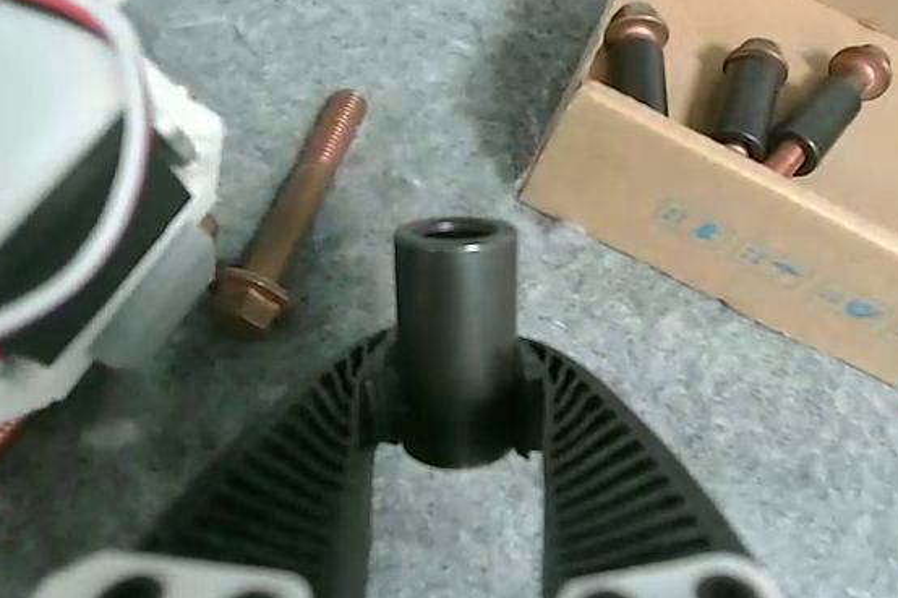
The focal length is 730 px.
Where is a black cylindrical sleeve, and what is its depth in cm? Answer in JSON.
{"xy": [456, 287], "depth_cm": 10.9}
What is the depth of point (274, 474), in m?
0.089
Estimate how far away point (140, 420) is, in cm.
15.2
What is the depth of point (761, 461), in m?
0.182
